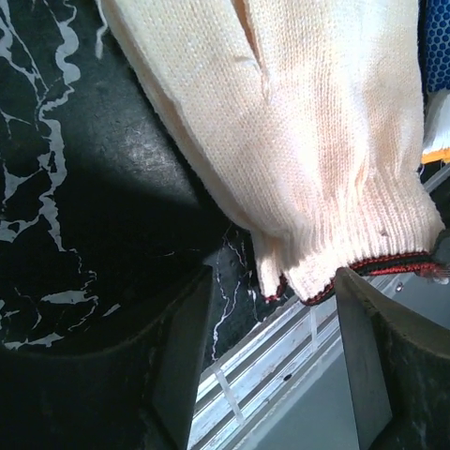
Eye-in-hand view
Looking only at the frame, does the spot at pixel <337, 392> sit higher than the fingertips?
No.
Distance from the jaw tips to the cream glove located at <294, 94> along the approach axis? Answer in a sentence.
Ignoring sideways offset, the cream glove located at <294, 94> is ahead of the fingertips along the gripper's axis by 1.3 in.
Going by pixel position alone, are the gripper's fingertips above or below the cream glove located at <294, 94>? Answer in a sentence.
The gripper's fingertips appear below the cream glove located at <294, 94> in the picture.
